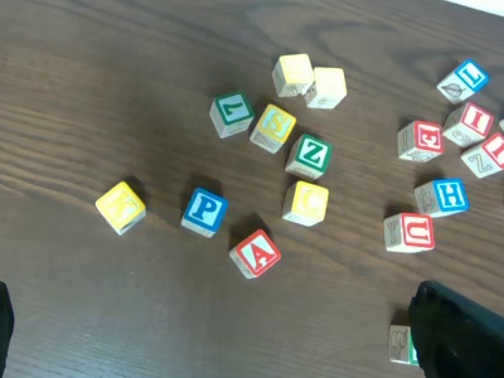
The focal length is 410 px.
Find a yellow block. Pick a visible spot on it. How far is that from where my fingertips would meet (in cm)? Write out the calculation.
Where the fingertips would meet: pixel (204, 305), depth ≈ 9.5 cm
Yellow block: pixel (276, 122), depth ≈ 38.1 cm
Forward = object depth − fingertip depth = 38.1 − 9.5 = 28.6 cm
Right of the fingertips ≈ 6.4 cm
Down from the fingertips ≈ -6.9 cm
Total distance = √(forward² + right² + down²) = √(28.6² + 6.4² + (-6.9)²) = 30.1 cm
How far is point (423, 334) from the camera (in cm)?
8.7
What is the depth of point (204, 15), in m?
0.448
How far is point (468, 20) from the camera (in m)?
0.495
